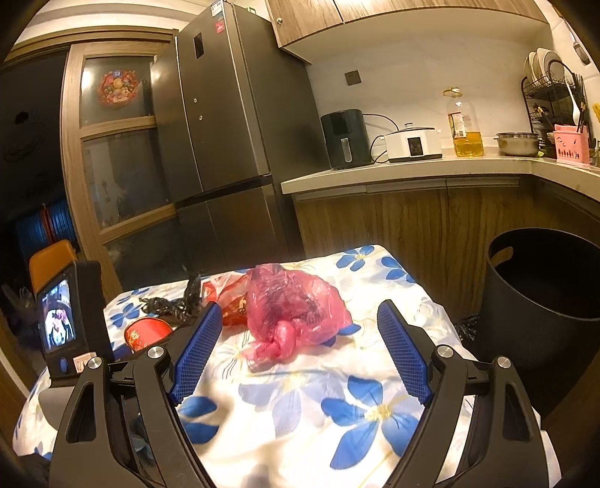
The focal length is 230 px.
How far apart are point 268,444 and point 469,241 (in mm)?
842

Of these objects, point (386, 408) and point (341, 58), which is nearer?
point (386, 408)

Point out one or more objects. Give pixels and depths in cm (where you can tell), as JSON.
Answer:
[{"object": "pink bag", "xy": [296, 311], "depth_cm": 23.3}, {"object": "round black bin", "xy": [543, 296]}]

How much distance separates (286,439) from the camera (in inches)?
5.67

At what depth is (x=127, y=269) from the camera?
3.389 ft

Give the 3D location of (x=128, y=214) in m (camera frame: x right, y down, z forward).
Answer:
(-0.970, -0.176, 1.055)

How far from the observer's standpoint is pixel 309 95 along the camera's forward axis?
46.82 inches

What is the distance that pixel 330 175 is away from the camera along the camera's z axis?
0.833m

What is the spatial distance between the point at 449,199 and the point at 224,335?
767 millimetres

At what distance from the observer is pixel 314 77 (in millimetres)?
1191

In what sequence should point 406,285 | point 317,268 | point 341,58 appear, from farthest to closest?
point 341,58 → point 317,268 → point 406,285

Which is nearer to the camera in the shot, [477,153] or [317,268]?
[317,268]

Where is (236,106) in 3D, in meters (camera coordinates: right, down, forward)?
(-0.242, -0.540, 0.765)

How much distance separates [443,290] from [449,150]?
2.384ft

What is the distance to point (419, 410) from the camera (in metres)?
0.139

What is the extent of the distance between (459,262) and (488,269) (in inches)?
25.48

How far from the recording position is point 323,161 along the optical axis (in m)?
1.287

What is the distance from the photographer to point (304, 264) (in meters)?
0.509
